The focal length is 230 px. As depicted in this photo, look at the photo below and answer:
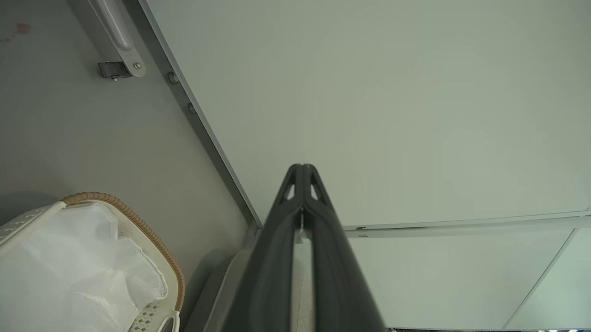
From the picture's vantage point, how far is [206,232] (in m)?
0.73

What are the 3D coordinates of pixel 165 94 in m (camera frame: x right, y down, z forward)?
(-0.377, -0.183, 0.637)

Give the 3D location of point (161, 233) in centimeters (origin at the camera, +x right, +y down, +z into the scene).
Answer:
(-34.7, 19.5, 56.6)

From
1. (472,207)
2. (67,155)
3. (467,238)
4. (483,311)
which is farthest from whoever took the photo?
(483,311)

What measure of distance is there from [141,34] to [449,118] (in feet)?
2.71

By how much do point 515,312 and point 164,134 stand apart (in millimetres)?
1772

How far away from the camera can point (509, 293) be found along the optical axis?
3.206ft

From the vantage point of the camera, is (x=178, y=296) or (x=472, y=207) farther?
(x=472, y=207)

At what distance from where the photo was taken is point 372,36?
1.578 feet

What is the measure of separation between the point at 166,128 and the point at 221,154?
18.3 cm

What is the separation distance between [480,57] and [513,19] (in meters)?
0.08

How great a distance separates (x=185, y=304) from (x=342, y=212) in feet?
1.87

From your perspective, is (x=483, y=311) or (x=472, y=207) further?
(x=483, y=311)

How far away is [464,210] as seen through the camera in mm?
742

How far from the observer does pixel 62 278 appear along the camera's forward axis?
32.1 centimetres

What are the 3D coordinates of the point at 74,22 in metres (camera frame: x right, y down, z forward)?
(-0.448, -0.272, 0.422)

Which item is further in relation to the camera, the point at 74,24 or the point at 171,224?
the point at 171,224

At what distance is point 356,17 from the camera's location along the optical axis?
1.525 ft

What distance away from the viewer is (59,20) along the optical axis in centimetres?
39.5

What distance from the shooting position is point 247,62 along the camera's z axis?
0.56 metres

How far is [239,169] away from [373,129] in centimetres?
45.6

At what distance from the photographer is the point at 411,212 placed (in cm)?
78.6

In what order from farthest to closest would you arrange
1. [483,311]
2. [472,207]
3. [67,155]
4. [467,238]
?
[483,311]
[467,238]
[472,207]
[67,155]
